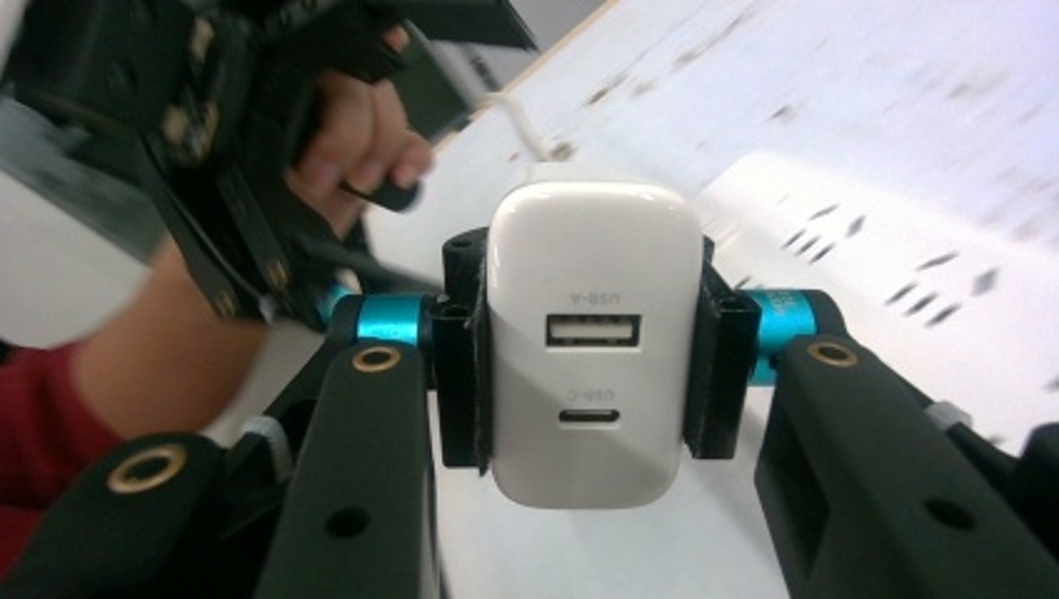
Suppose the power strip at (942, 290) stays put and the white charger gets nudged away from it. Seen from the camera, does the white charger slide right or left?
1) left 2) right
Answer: 1
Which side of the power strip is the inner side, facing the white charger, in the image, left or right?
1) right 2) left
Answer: 2
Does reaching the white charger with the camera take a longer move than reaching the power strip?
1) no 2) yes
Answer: 1
